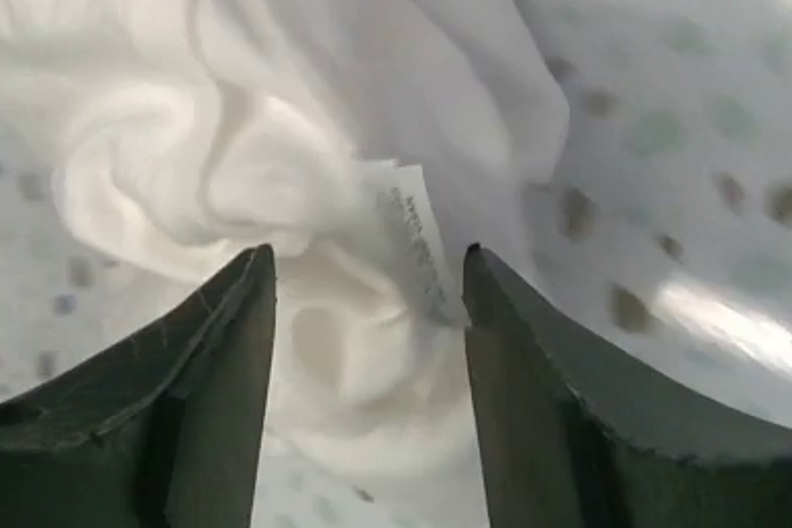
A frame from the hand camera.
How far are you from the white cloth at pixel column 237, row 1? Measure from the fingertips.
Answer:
74 mm
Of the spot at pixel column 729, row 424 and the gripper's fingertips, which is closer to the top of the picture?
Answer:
the gripper's fingertips
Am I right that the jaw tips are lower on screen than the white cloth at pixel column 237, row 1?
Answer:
yes
